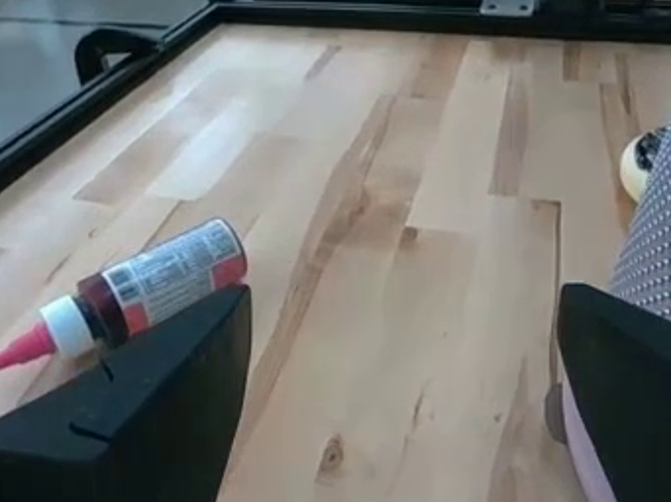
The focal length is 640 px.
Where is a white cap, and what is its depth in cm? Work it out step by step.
Position in the image: (59, 314)
Edge pixels: (54, 300), (79, 353)
Size in pixels = √((79 − 54)² + (353 − 300)²) = 59 px
True size ≈ 2.6 cm
Depth = focal length × true size ÷ size in pixels = 640 × 2.6 ÷ 59 = 28.2 cm
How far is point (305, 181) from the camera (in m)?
0.421
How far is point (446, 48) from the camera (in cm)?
60.0
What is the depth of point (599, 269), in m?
0.333
